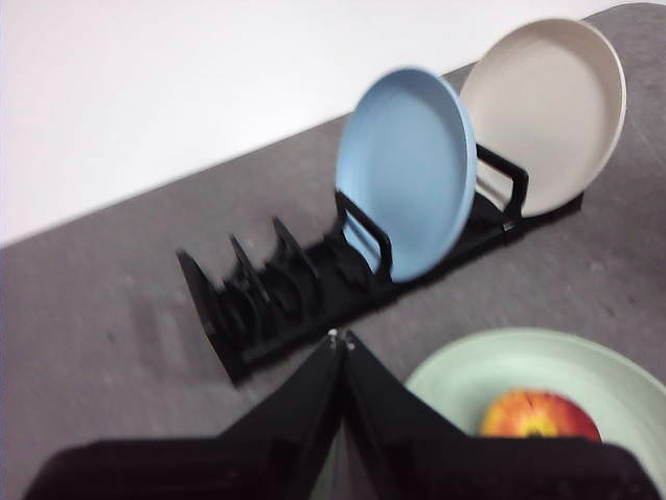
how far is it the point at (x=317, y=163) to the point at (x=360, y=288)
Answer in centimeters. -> Looks like 28.5 centimeters.
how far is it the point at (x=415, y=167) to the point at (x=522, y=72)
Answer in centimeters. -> Looks like 17.6 centimeters.
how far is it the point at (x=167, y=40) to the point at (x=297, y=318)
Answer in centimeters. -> Looks like 42.0 centimeters.
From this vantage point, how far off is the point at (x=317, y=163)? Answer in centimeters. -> It's roughly 69.4 centimeters from the lens.
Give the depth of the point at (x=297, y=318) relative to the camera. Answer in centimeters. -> Roughly 45.2 centimeters from the viewpoint.
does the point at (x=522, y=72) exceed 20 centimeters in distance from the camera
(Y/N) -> Y
